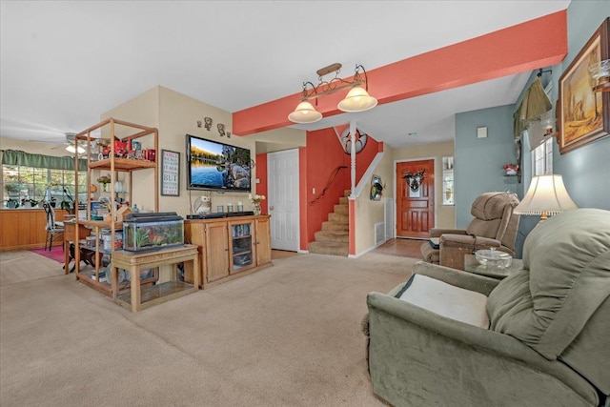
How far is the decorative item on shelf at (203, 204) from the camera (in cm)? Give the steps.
Edges: (202, 195), (202, 214)
Real size ≈ 25.5 cm
Size in the image = 214 − 195 = 19 px
Focal length ≈ 260 px
Depth = focal length × real size ÷ size in the image = 260 × 25.5 ÷ 19 = 348.9 cm
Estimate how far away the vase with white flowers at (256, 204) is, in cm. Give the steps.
Edges: (256, 194), (256, 215)
Real size ≈ 34.3 cm
Size in the image = 215 − 194 = 21 px
Depth = focal length × real size ÷ size in the image = 260 × 34.3 ÷ 21 = 424.7 cm
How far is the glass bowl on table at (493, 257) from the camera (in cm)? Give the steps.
Edges: (474, 253), (512, 258)
Real size ≈ 28.5 cm
Size in the image = √((512 − 474)² + (258 − 253)²) = 38 px
Depth = focal length × real size ÷ size in the image = 260 × 28.5 ÷ 38 = 195.0 cm
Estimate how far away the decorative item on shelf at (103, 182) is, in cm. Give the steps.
Edges: (107, 173), (107, 191)
Real size ≈ 26.3 cm
Size in the image = 191 − 173 = 18 px
Depth = focal length × real size ÷ size in the image = 260 × 26.3 ÷ 18 = 379.9 cm
